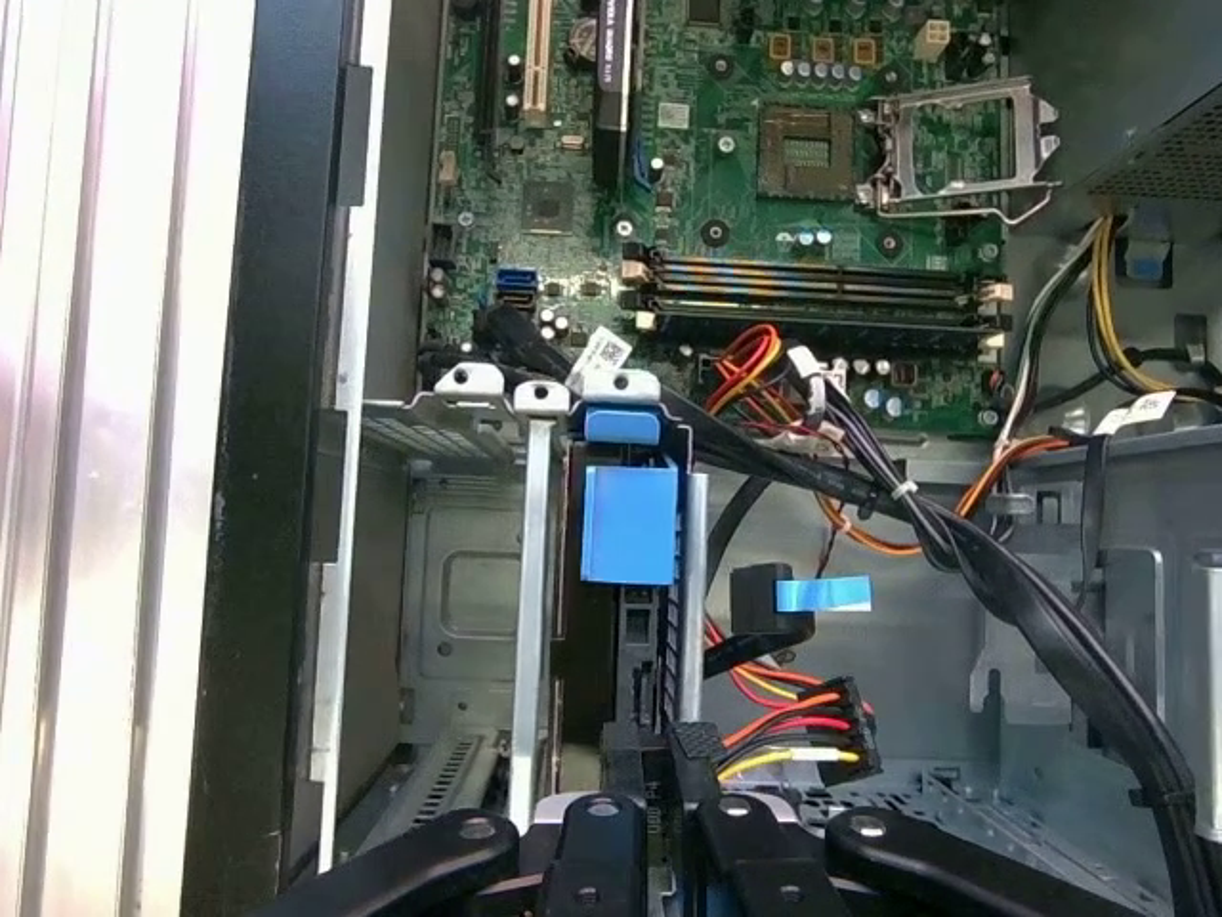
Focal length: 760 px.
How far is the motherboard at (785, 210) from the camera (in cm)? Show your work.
Real size ≈ 23.9 cm
Endpoints: (432, 198), (997, 218)
Size in the image = √((997 - 432)² + (218 - 198)²) = 565 px
Depth = focal length · real size / size in the image = 760 · 23.9 / 565 = 32.1 cm
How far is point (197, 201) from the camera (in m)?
0.34
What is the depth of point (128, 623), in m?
0.32
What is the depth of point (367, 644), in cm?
25.6
